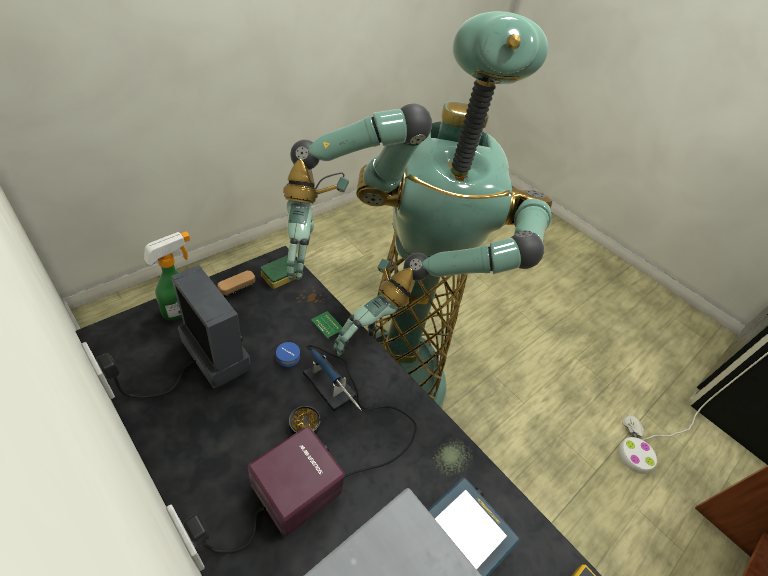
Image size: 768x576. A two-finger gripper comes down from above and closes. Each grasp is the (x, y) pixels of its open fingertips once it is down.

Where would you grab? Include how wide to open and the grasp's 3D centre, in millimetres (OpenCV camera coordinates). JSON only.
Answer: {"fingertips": [[272, 357], [303, 355]], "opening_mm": 71, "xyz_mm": [-223, 159, 1090]}

